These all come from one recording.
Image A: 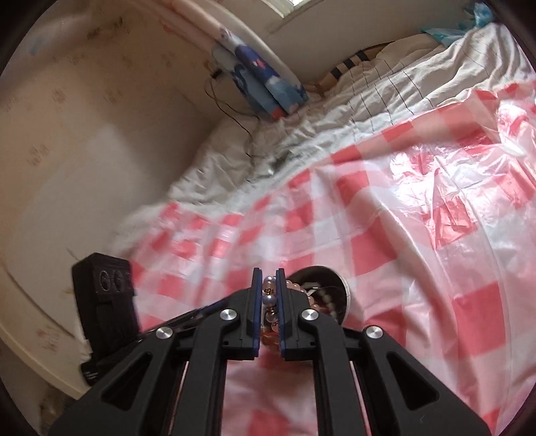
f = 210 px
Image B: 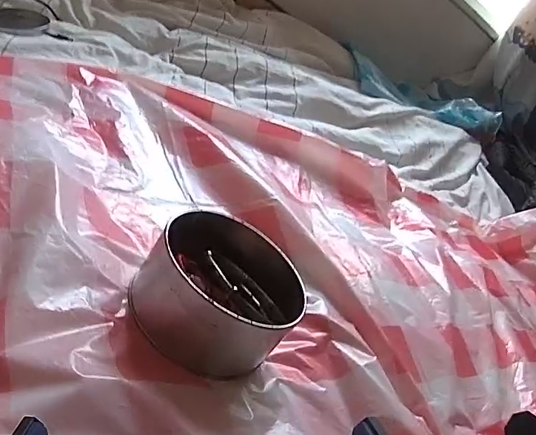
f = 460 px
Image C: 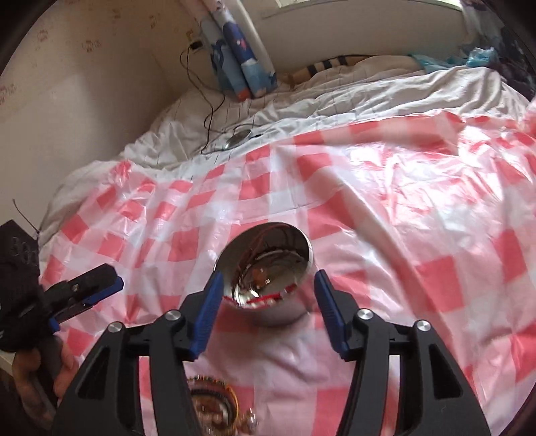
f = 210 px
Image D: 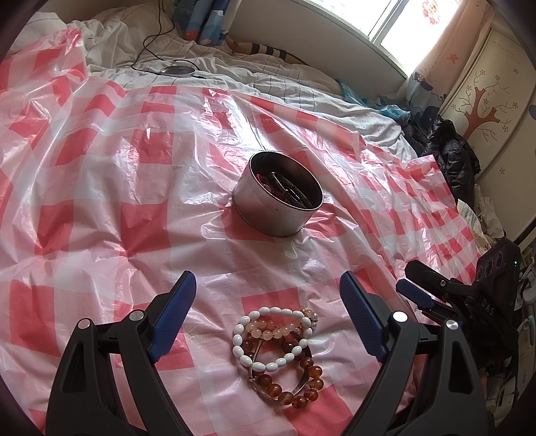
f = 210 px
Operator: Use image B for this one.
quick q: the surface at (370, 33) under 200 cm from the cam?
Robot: yes
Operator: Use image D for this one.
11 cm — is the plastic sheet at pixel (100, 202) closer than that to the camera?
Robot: no
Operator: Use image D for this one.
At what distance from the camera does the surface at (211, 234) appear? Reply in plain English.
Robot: The distance between the lens and the surface at (211, 234) is 18.9 cm.
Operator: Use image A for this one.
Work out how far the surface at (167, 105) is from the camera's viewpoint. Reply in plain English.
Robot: The distance from the camera to the surface at (167, 105) is 94.0 cm.
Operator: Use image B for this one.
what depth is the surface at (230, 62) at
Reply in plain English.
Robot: The range from the camera to the surface at (230, 62) is 74.6 cm.
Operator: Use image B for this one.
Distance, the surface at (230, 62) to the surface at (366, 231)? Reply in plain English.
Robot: Measured point to point, the surface at (230, 62) and the surface at (366, 231) are 39.4 cm apart.
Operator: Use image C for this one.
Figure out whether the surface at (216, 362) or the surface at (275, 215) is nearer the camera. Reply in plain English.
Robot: Checking the surface at (275, 215) against the surface at (216, 362), the one with less depth is the surface at (216, 362).
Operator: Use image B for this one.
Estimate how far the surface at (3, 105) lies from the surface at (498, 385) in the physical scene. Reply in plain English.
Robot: Going straight from the surface at (498, 385) to the surface at (3, 105) covers 54.2 cm.
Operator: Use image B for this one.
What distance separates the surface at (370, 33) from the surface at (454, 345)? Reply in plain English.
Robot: The direct distance between the surface at (370, 33) and the surface at (454, 345) works out to 104.3 cm.
